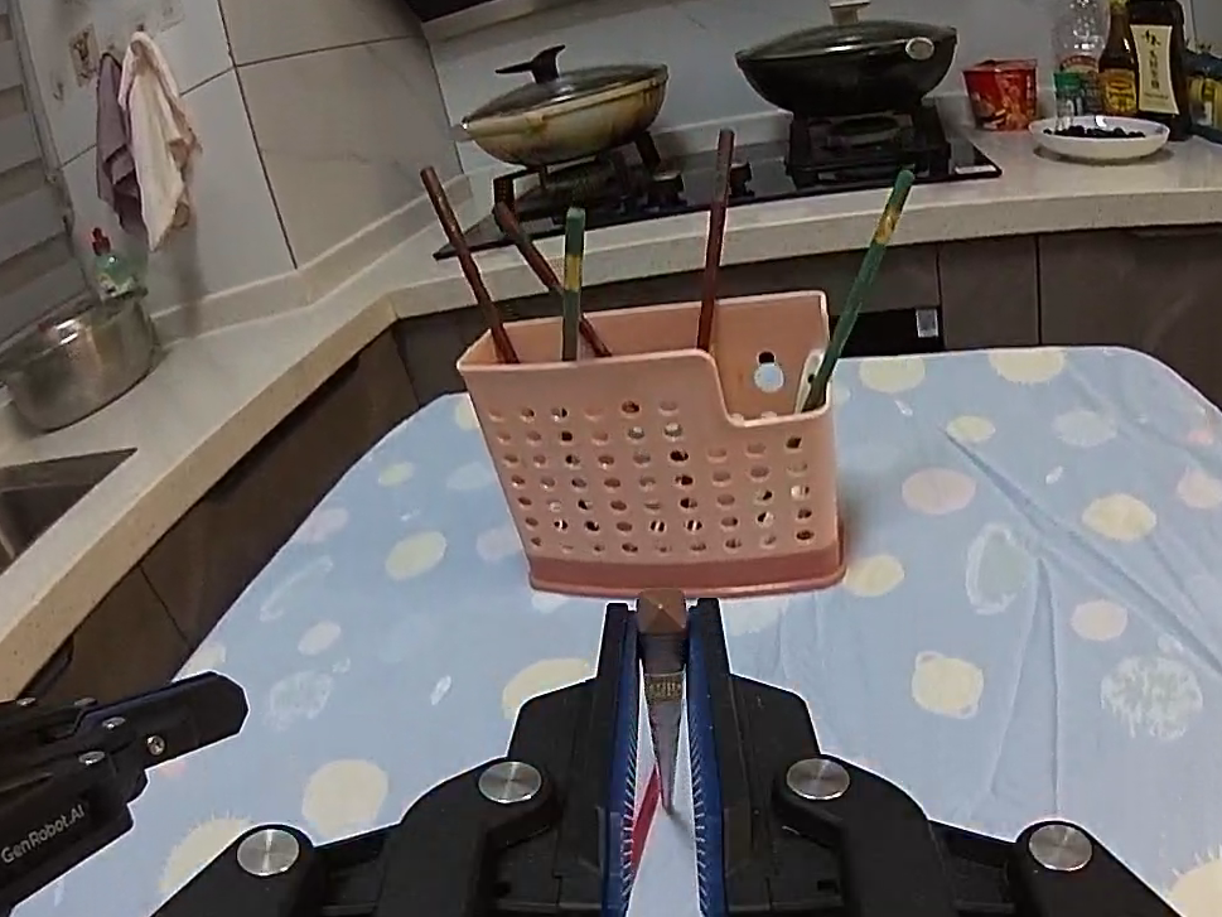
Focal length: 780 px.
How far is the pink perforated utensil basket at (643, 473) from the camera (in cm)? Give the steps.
Real size ≈ 17.7 cm
Edges: (497, 470), (832, 437)
Size in pixels = sqrt((832 - 497)^2 + (470 - 437)^2) = 337 px
Depth = focal length * real size / size in pixels = 780 * 17.7 / 337 = 41.0 cm
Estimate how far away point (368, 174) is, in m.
1.152
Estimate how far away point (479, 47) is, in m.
1.328
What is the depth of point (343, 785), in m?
0.339
